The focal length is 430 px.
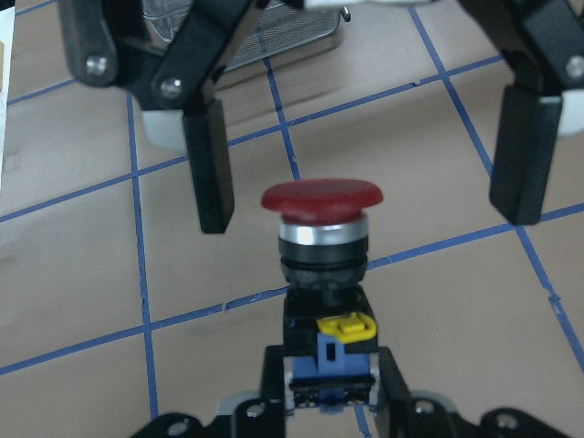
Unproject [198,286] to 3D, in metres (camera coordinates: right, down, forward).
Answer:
(-0.123, 0.088, 0.561)

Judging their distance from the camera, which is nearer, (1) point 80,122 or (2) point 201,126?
(2) point 201,126

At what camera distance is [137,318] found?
563 millimetres

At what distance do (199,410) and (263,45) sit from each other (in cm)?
53.5

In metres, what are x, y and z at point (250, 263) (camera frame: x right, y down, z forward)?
(-0.055, 0.059, 0.557)

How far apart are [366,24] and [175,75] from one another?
632 millimetres

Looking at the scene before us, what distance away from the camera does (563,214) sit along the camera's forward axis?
49.7 cm

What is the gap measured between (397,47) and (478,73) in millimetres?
125

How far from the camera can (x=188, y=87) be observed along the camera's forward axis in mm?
113

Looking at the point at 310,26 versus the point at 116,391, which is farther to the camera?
the point at 310,26

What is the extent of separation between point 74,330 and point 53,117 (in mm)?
382

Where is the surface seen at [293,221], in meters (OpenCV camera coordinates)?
(0.000, 0.001, 0.134)

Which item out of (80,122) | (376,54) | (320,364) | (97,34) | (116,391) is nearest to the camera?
(97,34)

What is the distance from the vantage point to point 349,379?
0.134 m

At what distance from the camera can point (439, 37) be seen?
0.628 meters

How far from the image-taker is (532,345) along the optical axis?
45.3cm

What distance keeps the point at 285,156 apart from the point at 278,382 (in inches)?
19.57

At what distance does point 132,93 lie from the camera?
0.117 metres

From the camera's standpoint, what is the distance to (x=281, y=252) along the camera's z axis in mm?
142

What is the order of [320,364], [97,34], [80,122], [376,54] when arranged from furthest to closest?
1. [80,122]
2. [376,54]
3. [320,364]
4. [97,34]

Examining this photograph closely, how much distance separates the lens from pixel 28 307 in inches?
23.84

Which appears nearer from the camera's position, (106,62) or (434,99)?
(106,62)
